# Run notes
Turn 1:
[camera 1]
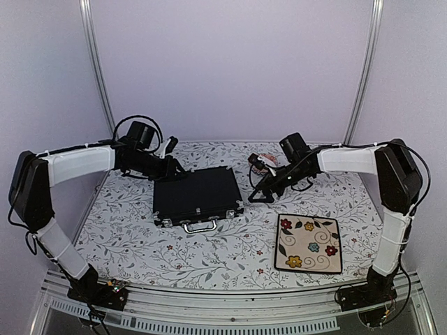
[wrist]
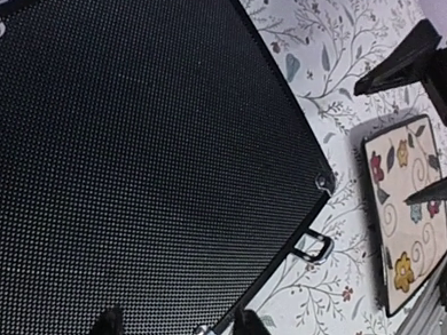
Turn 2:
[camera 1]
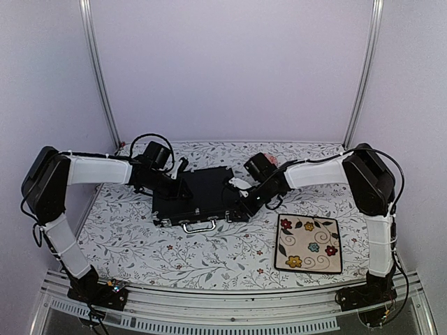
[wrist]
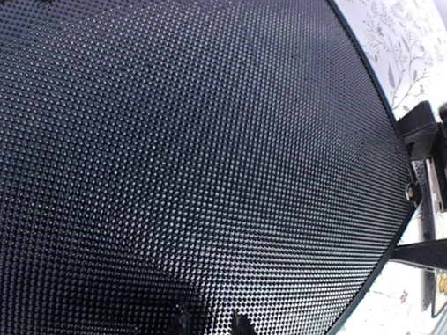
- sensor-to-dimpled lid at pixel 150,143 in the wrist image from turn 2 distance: 0.096 m
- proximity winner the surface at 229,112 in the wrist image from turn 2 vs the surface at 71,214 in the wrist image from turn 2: the surface at 71,214 in the wrist image from turn 2
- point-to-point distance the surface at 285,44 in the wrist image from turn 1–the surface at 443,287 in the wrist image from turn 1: 0.458 m
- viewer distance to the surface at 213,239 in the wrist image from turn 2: 0.102 m
